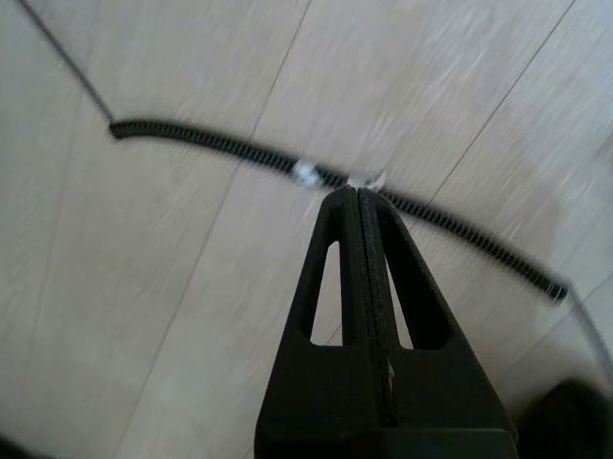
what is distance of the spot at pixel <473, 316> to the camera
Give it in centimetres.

55.3 cm

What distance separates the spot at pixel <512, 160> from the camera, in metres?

0.460 m

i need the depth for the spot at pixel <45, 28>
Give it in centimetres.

52.7 cm

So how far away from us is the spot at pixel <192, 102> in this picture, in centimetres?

52.1 cm

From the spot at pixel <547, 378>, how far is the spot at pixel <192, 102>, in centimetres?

52.4 cm

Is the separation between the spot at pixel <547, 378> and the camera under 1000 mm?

Yes

